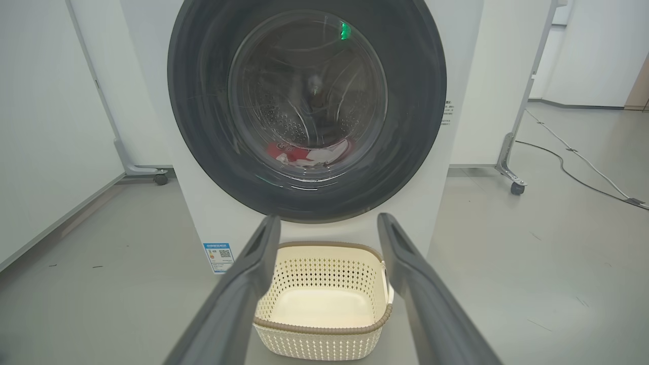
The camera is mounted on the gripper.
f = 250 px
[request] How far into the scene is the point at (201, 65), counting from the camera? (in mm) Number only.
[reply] 354
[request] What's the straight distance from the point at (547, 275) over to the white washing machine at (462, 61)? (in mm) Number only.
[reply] 771
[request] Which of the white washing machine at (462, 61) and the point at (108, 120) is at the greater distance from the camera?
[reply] point at (108, 120)
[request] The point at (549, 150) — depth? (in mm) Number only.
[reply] 1544
